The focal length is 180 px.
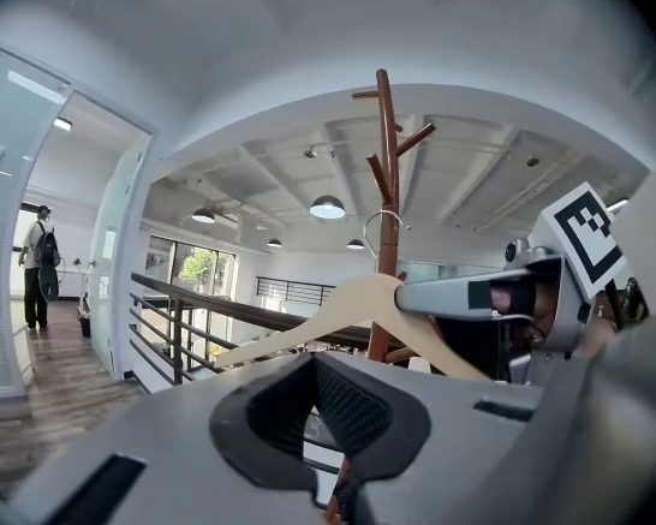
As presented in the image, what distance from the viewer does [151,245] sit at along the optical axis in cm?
373.6

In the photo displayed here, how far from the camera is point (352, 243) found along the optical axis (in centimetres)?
567.8

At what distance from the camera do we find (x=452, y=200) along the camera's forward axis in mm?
4899

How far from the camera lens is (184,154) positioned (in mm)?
1238

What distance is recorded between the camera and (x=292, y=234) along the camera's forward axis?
24.653 feet

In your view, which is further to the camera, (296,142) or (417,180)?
(417,180)

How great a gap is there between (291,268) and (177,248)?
4.379 m

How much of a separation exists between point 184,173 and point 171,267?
286.3cm

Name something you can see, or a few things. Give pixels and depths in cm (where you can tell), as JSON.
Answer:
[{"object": "hanger", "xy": [321, 324]}, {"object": "coat rack", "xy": [387, 200], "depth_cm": 31.7}]

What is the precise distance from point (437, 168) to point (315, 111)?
4.086m

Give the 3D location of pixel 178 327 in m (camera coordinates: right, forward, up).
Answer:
(-1.036, 0.987, -0.461)

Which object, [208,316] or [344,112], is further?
[208,316]

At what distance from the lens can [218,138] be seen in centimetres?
111.8

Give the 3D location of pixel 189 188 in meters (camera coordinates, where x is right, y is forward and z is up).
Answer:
(-3.836, 4.028, 2.118)

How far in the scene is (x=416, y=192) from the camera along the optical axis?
494.7 centimetres

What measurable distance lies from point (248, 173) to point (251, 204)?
5.761 feet

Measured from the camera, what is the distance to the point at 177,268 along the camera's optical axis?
15.299 feet

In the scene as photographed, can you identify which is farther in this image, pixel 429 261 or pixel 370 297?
pixel 429 261
